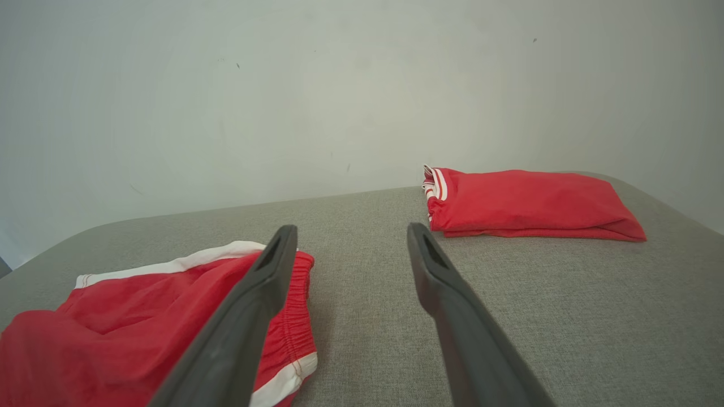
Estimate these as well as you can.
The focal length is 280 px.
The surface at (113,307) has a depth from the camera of 26.6 cm.
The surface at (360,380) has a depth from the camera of 18.9 cm.
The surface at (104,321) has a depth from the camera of 24.0 cm.
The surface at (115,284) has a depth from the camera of 29.3 cm.
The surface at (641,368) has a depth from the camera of 16.5 cm.
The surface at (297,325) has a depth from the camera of 17.4 cm.
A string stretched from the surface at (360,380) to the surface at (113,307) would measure 26.0 cm.
